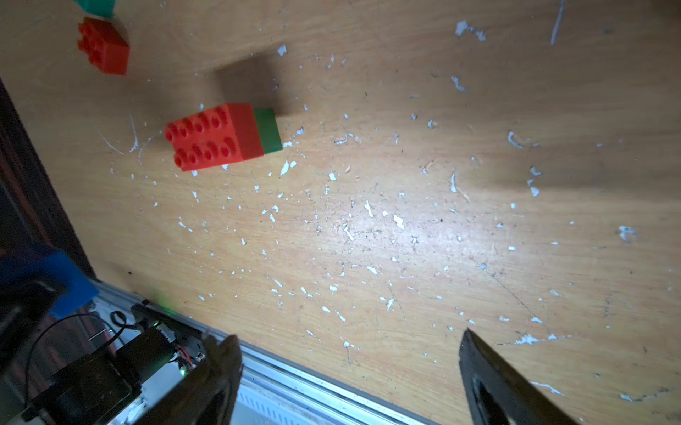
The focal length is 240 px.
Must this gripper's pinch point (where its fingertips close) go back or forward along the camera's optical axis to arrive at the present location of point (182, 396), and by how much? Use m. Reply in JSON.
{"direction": "back", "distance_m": 0.026}

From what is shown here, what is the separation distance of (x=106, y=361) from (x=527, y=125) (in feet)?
1.776

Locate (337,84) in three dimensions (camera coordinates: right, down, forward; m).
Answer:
(-0.005, -0.080, 0.162)

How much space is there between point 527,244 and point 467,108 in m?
0.086

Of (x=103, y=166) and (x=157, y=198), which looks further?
(x=103, y=166)

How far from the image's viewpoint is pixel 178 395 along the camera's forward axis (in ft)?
0.225

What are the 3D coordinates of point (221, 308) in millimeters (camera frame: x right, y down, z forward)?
(-171, 127, 331)

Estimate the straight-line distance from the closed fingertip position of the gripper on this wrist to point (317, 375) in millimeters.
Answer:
238

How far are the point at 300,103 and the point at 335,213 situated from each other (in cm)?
8.3

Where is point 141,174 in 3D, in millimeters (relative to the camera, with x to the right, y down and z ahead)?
(-257, -43, 300)

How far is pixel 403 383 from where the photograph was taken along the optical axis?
0.231 metres

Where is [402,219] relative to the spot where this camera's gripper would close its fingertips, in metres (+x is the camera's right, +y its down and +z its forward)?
(0.042, -0.045, 0.080)

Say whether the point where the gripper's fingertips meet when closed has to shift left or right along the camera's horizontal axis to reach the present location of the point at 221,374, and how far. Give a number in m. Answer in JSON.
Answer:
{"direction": "left", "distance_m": 0.045}

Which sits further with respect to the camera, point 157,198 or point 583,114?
point 157,198

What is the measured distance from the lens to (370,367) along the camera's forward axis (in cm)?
24.4

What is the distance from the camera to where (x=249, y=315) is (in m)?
0.306

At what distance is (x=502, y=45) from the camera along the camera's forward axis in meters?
0.121

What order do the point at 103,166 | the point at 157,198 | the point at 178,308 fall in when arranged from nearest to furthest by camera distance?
1. the point at 157,198
2. the point at 103,166
3. the point at 178,308

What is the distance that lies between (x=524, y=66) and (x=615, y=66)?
3.5cm

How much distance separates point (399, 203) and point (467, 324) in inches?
4.02

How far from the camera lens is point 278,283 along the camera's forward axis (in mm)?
259

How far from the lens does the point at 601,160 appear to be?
12.0 centimetres

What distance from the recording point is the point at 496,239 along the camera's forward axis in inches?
6.03

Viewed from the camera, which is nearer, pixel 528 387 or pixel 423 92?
pixel 528 387

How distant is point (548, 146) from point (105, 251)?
25.23 inches

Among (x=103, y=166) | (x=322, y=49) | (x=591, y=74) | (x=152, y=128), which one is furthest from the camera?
(x=103, y=166)

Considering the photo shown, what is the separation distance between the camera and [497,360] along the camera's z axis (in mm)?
77
